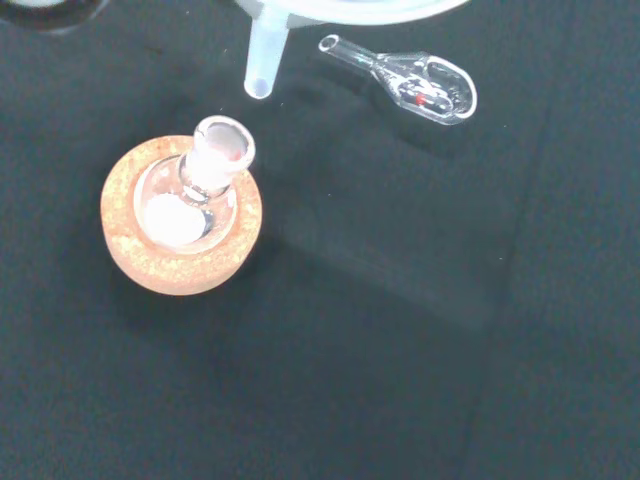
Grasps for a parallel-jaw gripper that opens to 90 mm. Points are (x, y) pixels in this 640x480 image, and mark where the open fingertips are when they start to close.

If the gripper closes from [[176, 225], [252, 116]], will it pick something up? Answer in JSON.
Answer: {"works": true}

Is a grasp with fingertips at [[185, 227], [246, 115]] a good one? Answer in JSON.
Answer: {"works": true}

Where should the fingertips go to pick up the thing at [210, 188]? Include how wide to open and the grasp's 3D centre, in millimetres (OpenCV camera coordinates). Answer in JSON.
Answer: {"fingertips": [[137, 130], [285, 199]], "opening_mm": 75, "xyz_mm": [-51, -35, 286]}

